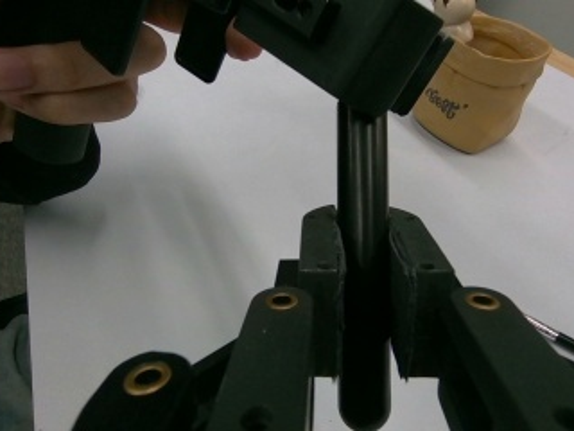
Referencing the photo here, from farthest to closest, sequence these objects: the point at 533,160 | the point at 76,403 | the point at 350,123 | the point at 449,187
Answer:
1. the point at 533,160
2. the point at 449,187
3. the point at 76,403
4. the point at 350,123

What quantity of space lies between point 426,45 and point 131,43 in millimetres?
79

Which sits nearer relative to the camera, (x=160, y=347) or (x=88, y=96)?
(x=88, y=96)

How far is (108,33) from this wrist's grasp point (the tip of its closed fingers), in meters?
0.089

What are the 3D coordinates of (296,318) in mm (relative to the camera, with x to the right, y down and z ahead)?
(2, 17, 63)

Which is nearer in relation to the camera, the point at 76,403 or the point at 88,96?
the point at 88,96

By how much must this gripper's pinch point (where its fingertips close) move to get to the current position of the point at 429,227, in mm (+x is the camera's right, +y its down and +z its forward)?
(72, 1, 131)

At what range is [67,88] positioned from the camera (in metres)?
0.137

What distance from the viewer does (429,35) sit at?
0.077 meters

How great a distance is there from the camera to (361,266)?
77mm

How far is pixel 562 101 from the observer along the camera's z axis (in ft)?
1.139

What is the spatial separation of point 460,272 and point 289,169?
0.134 meters

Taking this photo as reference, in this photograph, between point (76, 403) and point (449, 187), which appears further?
point (449, 187)

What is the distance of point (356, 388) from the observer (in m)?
0.083

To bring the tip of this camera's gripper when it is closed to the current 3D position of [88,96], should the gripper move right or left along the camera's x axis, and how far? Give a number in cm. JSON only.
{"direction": "left", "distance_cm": 8.9}

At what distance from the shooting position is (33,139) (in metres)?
0.153

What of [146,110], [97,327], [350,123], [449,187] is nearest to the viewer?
[350,123]

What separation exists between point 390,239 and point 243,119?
26.6 centimetres

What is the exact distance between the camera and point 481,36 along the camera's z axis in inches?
11.32

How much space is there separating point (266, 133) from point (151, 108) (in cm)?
10.2

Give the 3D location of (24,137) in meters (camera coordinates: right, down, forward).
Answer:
(-0.097, -0.029, 0.154)

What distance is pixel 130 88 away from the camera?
15.1cm

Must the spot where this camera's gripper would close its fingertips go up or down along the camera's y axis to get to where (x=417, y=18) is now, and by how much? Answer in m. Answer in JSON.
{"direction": "up", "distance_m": 0.046}

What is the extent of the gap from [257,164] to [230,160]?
0.020 metres

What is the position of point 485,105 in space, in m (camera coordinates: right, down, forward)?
(0.140, -0.078, 0.263)

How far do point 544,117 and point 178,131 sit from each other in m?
0.316

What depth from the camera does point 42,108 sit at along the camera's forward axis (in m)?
0.141
